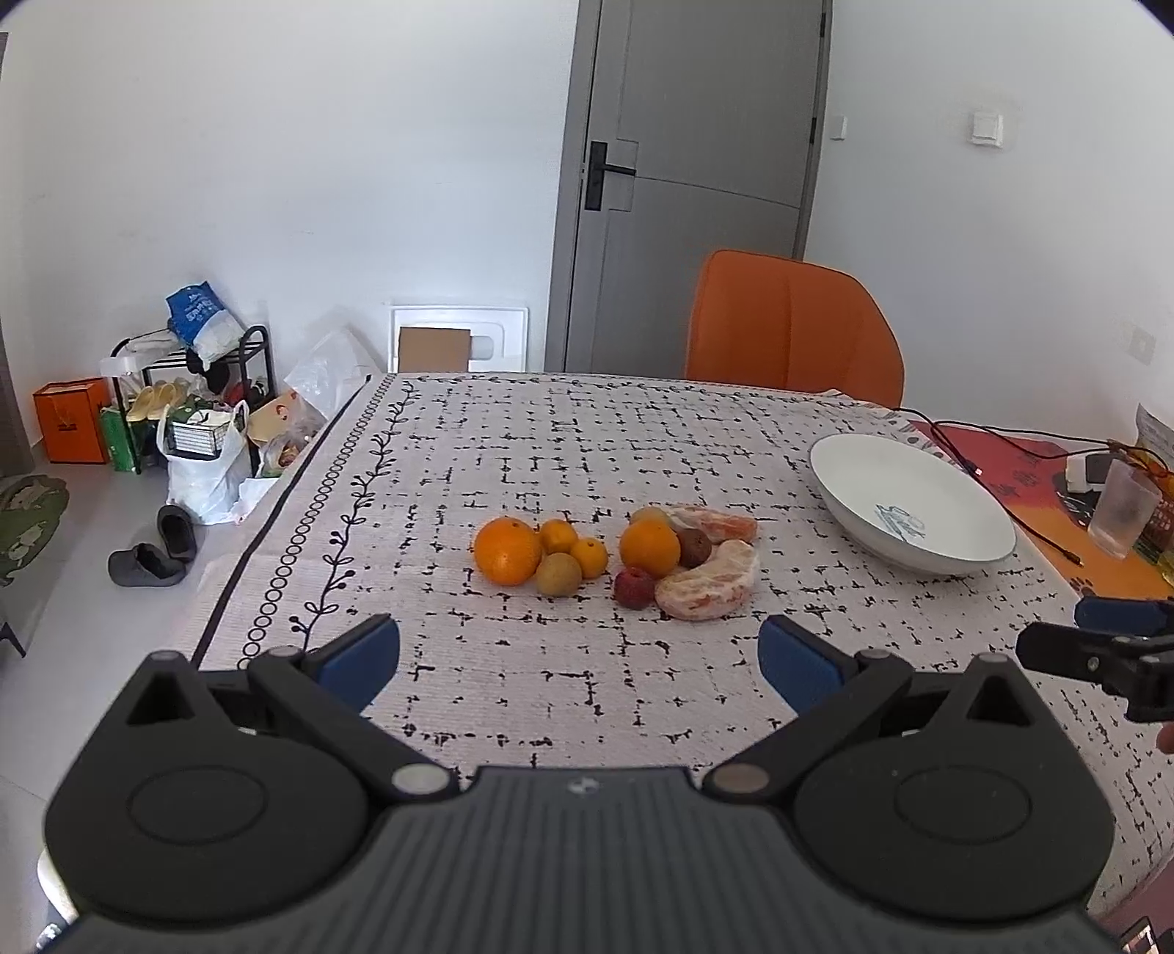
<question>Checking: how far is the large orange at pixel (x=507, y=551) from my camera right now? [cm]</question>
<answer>30.9 centimetres</answer>
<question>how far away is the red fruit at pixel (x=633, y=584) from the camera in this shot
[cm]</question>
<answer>30.9 centimetres</answer>
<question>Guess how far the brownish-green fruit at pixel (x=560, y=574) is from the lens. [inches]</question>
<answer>12.2 inches</answer>
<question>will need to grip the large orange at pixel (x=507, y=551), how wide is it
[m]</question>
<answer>0.041 metres</answer>
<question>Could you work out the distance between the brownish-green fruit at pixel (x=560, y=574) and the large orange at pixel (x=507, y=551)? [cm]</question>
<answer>3.3 centimetres</answer>
